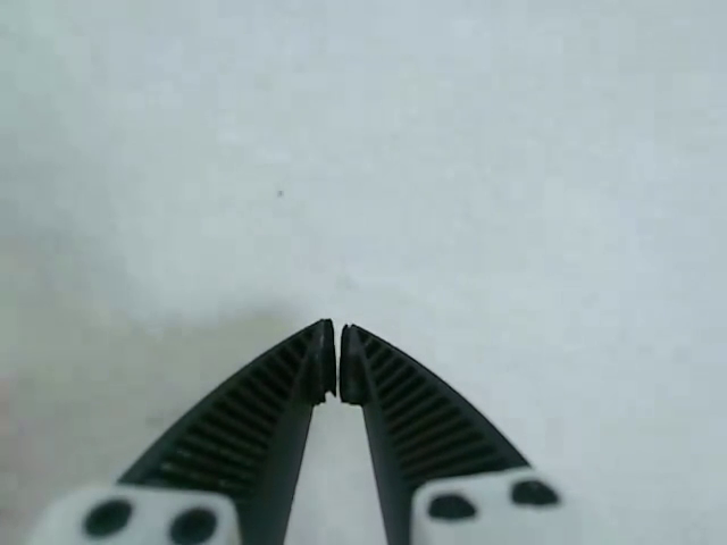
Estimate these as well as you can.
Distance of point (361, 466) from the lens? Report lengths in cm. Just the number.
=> 15.6
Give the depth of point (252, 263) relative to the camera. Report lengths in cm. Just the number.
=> 14.7
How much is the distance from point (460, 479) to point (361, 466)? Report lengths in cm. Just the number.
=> 8.1
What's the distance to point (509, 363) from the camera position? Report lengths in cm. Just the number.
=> 15.2
